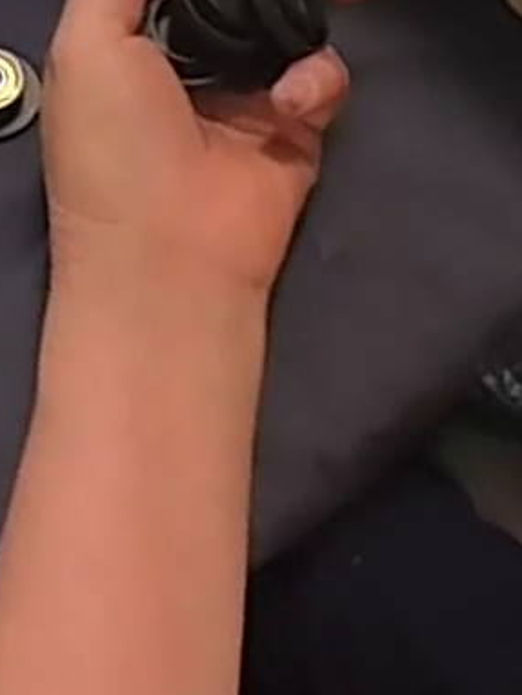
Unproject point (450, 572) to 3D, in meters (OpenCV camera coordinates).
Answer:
(0.067, 0.079, 0.483)

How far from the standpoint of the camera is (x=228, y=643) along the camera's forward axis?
335 millimetres

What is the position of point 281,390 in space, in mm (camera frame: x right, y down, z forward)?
(6, 12, 374)

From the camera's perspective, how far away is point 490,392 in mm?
728

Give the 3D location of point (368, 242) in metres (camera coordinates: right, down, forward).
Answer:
(0.032, -0.031, 0.386)

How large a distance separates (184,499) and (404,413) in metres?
0.088

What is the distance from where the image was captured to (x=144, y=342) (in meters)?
0.327

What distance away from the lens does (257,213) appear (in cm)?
34.3

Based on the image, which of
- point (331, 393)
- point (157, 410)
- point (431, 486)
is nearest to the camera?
point (157, 410)

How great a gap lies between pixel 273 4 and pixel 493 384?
17.56 inches

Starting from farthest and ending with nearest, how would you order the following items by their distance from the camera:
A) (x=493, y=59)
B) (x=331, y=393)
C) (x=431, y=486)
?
(x=431, y=486) > (x=493, y=59) > (x=331, y=393)

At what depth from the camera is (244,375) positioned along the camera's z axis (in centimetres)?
34.4

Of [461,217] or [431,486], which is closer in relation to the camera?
[461,217]

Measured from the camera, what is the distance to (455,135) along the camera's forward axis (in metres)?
0.398

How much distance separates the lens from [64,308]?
0.329 m

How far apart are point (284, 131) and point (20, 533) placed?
131mm

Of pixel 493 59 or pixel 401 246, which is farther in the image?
pixel 493 59

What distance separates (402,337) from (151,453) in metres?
0.096

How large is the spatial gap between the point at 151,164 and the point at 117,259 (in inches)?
1.02

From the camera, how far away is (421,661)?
1.575ft

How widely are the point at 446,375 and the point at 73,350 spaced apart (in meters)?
0.122

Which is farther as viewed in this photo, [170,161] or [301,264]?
[301,264]

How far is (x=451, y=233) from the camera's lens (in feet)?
1.289
